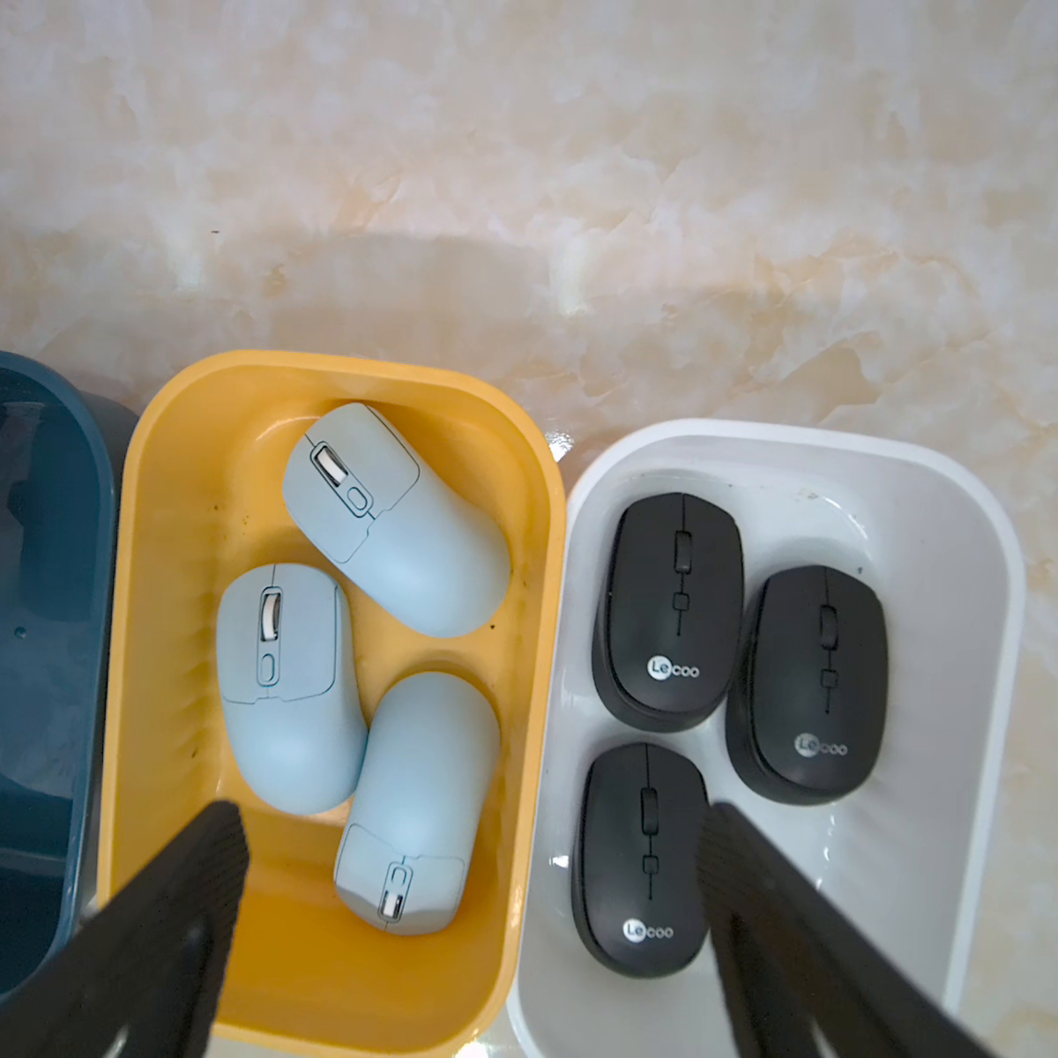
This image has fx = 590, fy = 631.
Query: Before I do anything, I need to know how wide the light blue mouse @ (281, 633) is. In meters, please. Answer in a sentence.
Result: The estimated width of the light blue mouse @ (281, 633) is 0.056 m.
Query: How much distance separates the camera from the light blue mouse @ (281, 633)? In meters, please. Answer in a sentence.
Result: Relative to the camera, the light blue mouse @ (281, 633) sits at a depth of 0.250 m.
